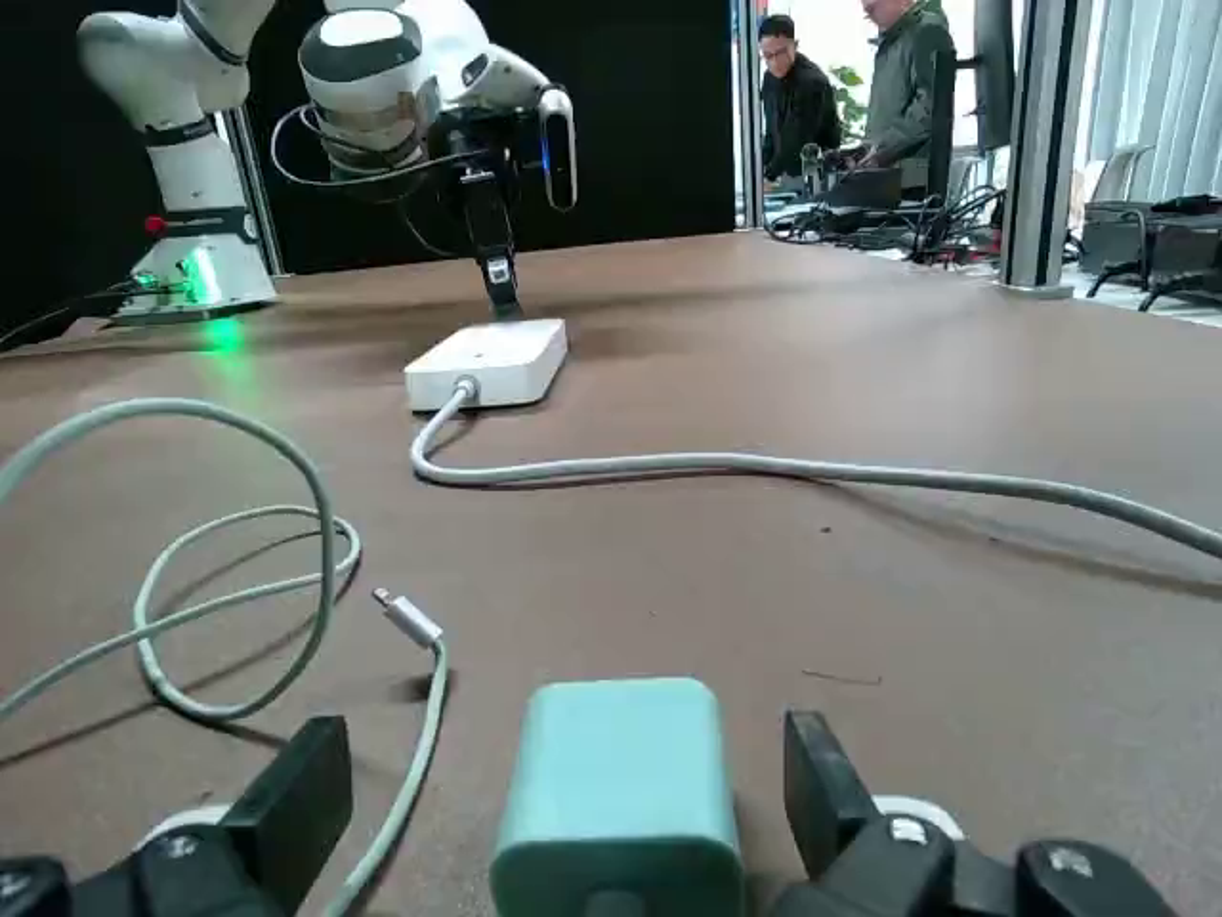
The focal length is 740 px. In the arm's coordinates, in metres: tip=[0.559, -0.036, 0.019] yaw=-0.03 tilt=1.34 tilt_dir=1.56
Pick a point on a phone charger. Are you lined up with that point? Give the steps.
Phone charger: pixel (615, 784)
Where the gripper would land if lowered vertically: (573, 720)
Gap right in the picture ≈ 0.010 m
Gap up in the picture ≈ -0.025 m
Picture right, in the arm's axes = (cos(yaw), sin(yaw)) = (cos(-0.03), sin(-0.03)) = (1.000, -0.030)
Picture up, in the arm's axes = (-sin(yaw), cos(yaw)) = (0.030, 1.000)
Move = gap right × picture right + gap up × picture up = 0.010 × (1.000, -0.030) + (-0.025) × (0.030, 1.000) = (0.009, -0.025) m
Target = tip + move = (0.559, -0.036) + (0.009, -0.025) = (0.568, -0.061) m
Distance to move = √(0.009² + (-0.025)²) = 0.027 m
Lined up (within 0.02 m)? 0.027 ≥ 0.02, so no
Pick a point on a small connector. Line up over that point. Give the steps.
Small connector: pixel (411, 616)
Where the gripper would land if lowered vertically: (573, 720)
Gap right in the picture ≈ -0.050 m
Gap up in the picture ≈ 0.056 m
Picture right, in the arm's axes = (cos(yaw), sin(yaw)) = (cos(-0.03), sin(-0.03)) = (1.000, -0.030)
Picture up, in the arm's axes = (-sin(yaw), cos(yaw)) = (0.030, 1.000)
Move = gap right × picture right + gap up × picture up = -0.050 × (1.000, -0.030) + 0.056 × (0.030, 1.000) = (-0.048, 0.058) m
Target = tip + move = (0.559, -0.036) + (-0.048, 0.058) = (0.511, 0.022) m
Distance to move = √((-0.048)² + 0.058²) = 0.075 m
Lined up to begin with (within 0.02 m)? 0.075 ≥ 0.02, so no
